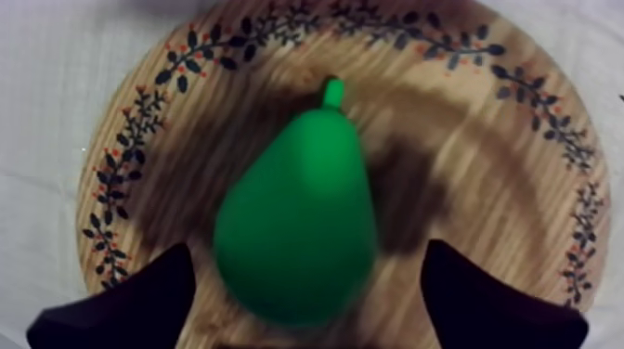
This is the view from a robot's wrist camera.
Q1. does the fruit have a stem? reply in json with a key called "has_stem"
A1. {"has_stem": true}

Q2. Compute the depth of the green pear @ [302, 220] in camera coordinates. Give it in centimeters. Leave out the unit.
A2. 11.7

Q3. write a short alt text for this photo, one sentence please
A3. a green toy-like pear lies on a round wooden plate with a leafy border, between two dark gripper fingers.

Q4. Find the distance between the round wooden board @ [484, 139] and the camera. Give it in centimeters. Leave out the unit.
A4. 15.3

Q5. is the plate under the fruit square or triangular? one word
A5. round

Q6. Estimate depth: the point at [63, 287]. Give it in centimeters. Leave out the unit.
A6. 18.5

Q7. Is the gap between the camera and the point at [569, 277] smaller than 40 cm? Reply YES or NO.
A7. YES

